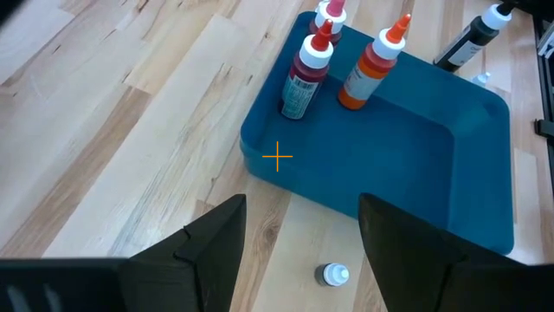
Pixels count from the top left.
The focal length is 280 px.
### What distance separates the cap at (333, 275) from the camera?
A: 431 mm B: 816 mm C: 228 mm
C

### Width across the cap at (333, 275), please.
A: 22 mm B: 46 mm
A

